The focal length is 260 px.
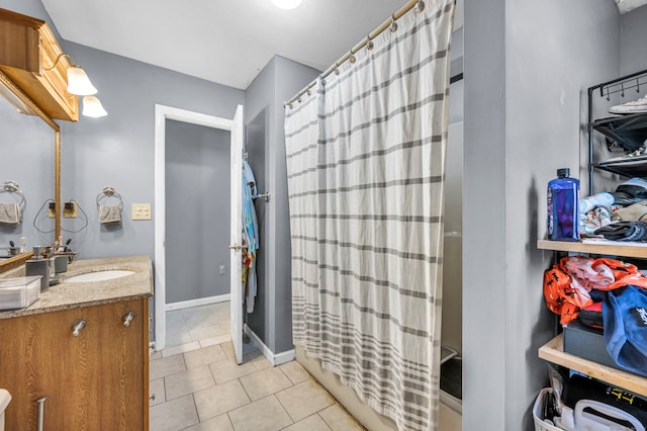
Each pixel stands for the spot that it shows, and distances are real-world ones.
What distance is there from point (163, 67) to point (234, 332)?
8.22 feet

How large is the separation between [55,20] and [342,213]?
8.02ft

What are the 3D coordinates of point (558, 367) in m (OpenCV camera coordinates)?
(0.96, 0.62, 1.08)

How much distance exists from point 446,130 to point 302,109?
1.17 m

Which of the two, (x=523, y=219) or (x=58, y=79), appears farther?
(x=58, y=79)

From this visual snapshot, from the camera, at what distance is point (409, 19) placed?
1182mm

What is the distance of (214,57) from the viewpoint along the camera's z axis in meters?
2.28

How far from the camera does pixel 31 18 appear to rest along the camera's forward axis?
3.84 ft

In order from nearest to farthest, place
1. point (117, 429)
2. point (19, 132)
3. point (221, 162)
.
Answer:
point (117, 429) → point (19, 132) → point (221, 162)

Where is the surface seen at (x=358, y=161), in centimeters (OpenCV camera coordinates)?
(19, -30, 146)

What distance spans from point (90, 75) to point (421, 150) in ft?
8.86

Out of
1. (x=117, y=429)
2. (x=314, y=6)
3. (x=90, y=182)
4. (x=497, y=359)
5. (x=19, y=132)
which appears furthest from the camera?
(x=90, y=182)

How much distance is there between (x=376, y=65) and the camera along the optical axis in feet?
4.43

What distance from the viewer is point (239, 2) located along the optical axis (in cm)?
168

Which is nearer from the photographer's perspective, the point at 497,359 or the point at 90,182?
the point at 497,359

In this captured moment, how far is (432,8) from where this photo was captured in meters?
1.07

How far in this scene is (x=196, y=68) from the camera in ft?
8.07

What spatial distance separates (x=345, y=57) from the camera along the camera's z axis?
1.53 metres

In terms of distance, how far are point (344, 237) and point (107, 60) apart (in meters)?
2.51

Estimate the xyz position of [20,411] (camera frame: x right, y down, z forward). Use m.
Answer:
(-1.07, 0.69, 0.94)

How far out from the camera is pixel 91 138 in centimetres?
218

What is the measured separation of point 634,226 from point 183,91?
3.18 metres

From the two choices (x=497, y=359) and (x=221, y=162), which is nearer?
(x=497, y=359)
